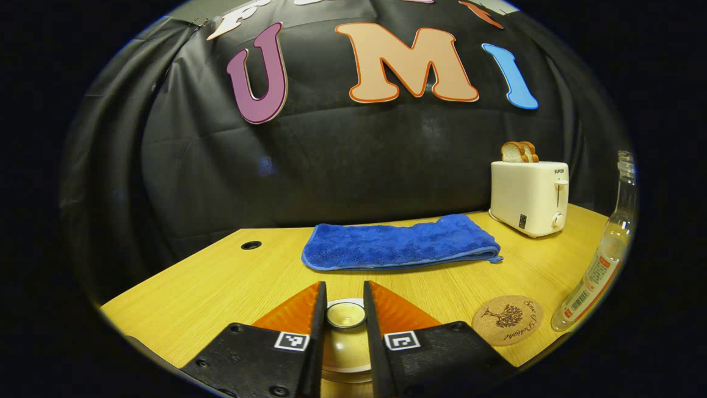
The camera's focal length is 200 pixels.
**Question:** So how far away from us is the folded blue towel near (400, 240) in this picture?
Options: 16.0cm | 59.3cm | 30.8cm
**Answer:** 30.8cm

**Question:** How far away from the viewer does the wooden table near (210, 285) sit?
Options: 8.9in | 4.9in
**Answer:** 8.9in

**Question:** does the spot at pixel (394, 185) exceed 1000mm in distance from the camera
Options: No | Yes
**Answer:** No

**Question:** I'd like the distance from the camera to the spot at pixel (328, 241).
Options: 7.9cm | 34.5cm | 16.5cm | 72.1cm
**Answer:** 34.5cm

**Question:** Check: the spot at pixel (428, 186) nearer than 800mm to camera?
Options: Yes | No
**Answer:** Yes

